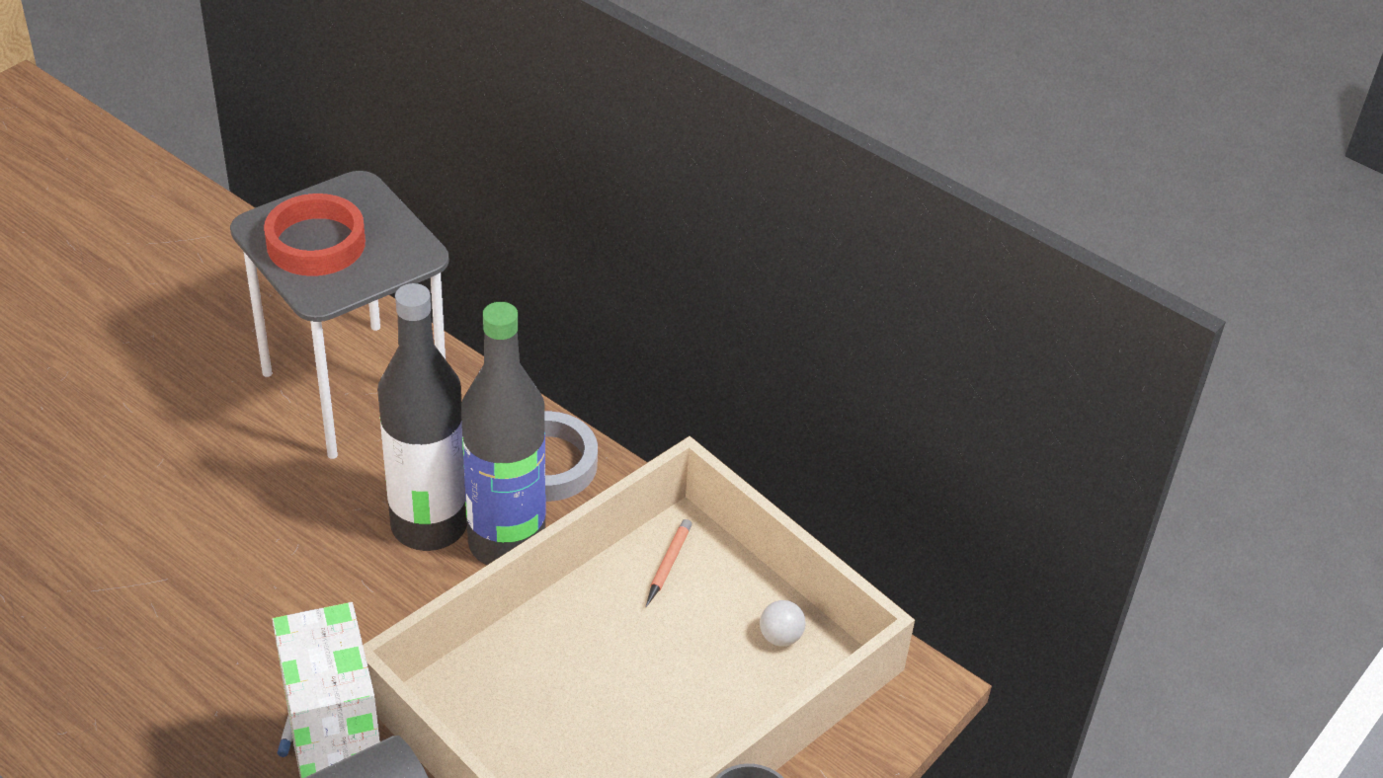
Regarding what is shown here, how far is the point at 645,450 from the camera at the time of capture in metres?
2.472

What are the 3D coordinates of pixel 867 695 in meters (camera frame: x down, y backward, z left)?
(0.281, -1.752, -0.162)

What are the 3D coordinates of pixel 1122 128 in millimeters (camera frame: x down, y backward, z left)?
(-496, -3642, -822)

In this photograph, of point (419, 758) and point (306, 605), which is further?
point (306, 605)

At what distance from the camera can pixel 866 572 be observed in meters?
2.298

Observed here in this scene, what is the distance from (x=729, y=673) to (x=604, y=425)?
2.574 feet

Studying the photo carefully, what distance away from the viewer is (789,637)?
1.765 m

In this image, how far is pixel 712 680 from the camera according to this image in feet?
5.767

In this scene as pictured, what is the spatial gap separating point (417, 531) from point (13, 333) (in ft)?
1.773

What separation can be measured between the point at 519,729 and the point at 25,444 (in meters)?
0.613

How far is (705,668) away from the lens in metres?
1.767

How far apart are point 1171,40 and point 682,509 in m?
2.337

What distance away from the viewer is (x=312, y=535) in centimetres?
186.1

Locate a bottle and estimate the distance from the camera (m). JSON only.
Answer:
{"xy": [503, 444], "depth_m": 1.719}

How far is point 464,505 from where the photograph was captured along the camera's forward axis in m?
1.850

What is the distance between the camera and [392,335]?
6.774ft

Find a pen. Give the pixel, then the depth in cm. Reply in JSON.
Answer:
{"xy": [669, 559], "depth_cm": 184.4}

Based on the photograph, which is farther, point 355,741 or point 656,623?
point 656,623
